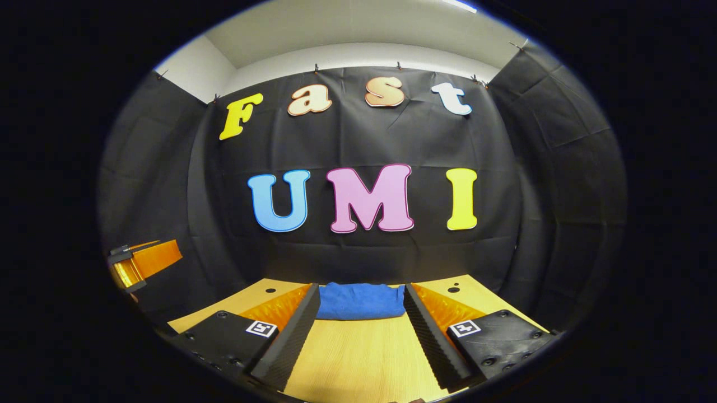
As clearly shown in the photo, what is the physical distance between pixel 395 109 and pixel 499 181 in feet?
2.101

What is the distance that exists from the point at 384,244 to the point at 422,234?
0.561 feet

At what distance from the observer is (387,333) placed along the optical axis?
0.402m

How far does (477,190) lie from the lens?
68.8cm

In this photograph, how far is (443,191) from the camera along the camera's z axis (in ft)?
2.309

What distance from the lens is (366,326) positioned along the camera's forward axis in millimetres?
453

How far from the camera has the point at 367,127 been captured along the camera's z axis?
71.1 centimetres

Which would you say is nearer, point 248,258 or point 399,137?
point 399,137

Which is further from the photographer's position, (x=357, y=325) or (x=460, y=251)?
(x=460, y=251)

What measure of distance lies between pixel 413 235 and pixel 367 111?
662mm

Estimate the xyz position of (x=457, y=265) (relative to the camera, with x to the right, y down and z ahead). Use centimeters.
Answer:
(47.3, 32.5, 72.6)

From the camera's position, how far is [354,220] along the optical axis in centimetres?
74.5

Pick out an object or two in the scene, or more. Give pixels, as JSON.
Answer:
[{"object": "wooden table", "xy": [358, 359]}]

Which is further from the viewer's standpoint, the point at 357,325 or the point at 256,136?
the point at 256,136

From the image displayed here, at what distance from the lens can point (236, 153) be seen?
74.2 centimetres

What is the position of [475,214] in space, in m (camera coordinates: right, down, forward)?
(0.531, 0.040, 0.695)

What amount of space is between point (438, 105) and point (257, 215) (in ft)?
3.521

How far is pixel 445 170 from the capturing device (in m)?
0.699
